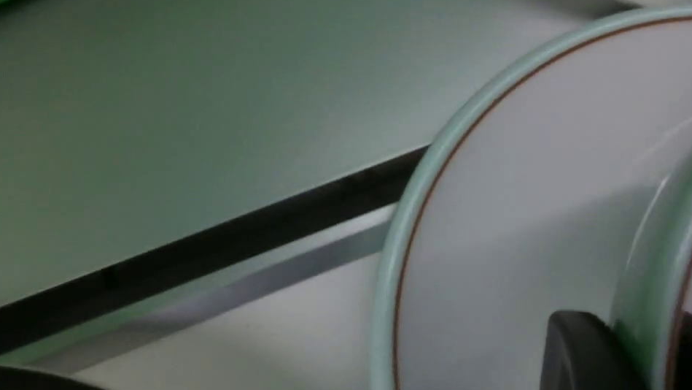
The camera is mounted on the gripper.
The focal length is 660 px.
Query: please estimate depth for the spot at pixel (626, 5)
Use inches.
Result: About 6.9 in
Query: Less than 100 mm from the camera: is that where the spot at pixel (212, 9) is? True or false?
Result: False
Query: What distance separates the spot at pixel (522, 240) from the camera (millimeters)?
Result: About 154 mm
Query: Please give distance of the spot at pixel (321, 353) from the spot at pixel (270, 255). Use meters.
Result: About 0.026 m
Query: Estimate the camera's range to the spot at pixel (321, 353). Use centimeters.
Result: About 15.4 cm
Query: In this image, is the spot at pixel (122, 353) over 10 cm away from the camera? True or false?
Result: True
